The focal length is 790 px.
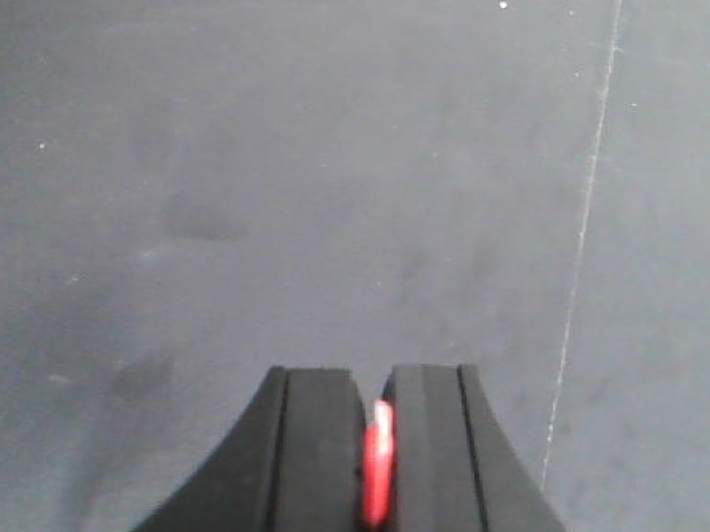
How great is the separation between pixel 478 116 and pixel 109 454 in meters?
0.159

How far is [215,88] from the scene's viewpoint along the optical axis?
23.6 cm

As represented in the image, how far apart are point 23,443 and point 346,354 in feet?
0.276

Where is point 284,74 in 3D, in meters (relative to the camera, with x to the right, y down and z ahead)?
(-0.022, -0.060, 0.246)

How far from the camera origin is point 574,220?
272mm

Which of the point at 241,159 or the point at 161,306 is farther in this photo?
the point at 241,159

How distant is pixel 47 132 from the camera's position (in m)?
0.212

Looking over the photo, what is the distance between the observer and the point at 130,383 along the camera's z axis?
0.201 metres

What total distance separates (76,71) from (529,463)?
17.3cm

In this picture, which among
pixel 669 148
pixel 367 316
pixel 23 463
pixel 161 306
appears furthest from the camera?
pixel 669 148

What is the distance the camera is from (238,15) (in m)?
0.247

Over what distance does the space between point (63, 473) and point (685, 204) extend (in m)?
0.229

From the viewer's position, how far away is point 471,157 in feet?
0.865

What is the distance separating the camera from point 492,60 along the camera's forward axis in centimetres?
28.2

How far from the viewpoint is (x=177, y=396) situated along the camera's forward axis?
204mm

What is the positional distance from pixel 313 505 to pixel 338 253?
0.151 m

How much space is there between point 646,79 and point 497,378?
147 mm

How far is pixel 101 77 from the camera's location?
223mm

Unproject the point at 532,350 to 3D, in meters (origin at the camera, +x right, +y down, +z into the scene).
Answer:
(0.056, 0.026, 0.248)

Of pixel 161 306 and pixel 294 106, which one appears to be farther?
pixel 294 106

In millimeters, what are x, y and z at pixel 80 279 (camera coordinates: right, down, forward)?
(-70, 3, 204)

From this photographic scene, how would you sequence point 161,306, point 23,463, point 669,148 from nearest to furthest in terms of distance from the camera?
point 23,463
point 161,306
point 669,148

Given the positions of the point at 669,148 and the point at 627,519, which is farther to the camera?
the point at 669,148
